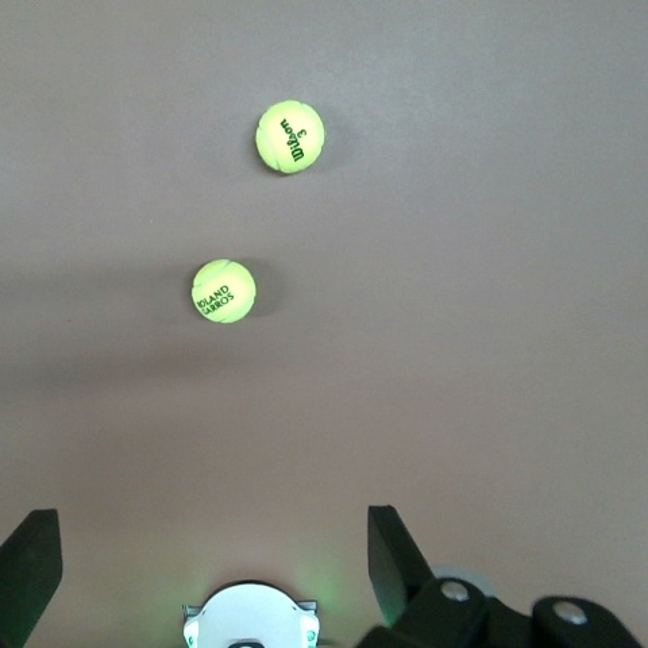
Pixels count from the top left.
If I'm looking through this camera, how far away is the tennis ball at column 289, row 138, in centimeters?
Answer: 49.7 cm
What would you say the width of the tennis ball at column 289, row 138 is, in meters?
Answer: 0.064 m
